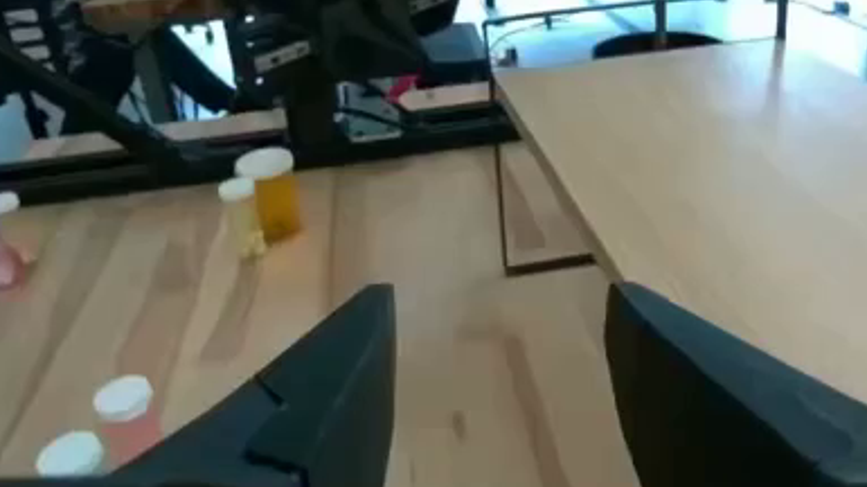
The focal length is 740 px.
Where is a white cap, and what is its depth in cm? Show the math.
Position in the image: (70, 458)
Endpoints: (39, 454), (102, 454)
Size in pixels = 102 - 39 = 63 px
Physical size ~ 2.8 cm
Depth = focal length * physical size / size in pixels = 740 * 2.8 / 63 = 32.9 cm
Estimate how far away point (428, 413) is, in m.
0.409
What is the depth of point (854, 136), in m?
0.338
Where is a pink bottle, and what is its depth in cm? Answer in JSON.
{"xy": [5, 269], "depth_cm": 57.1}
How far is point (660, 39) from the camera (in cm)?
64.6
